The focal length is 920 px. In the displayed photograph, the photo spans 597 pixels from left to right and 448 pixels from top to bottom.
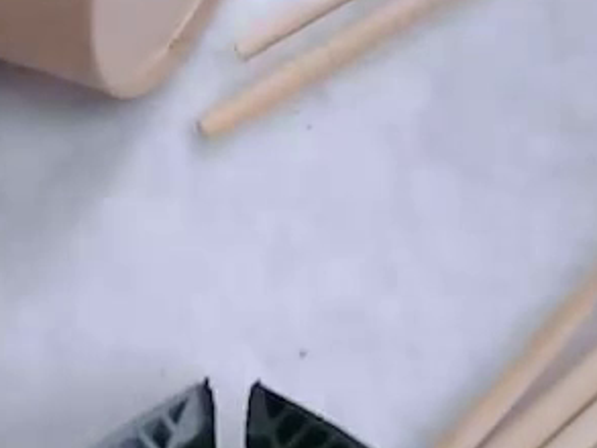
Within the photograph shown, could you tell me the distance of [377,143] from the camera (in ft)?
0.505

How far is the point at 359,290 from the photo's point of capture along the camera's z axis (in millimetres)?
150

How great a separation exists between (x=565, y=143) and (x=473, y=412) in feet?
0.148

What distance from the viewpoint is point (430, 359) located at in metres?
0.147

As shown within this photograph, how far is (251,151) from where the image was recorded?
0.156 metres

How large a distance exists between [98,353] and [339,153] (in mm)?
52

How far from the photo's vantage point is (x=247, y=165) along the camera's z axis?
6.15 inches

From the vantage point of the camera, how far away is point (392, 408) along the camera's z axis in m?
0.147

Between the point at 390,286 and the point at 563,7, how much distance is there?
54mm

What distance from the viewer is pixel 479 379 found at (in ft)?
0.479

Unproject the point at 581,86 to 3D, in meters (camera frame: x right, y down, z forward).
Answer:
(0.045, -0.022, 0.152)

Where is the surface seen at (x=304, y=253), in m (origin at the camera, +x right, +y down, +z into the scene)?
(0.001, 0.005, 0.152)

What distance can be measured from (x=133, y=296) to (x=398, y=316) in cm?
4.4

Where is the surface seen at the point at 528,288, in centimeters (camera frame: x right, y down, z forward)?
(3.6, 1.0, 14.7)

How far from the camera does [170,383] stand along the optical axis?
151 millimetres

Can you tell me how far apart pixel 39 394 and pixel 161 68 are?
0.059m

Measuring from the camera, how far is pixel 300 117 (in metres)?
0.156
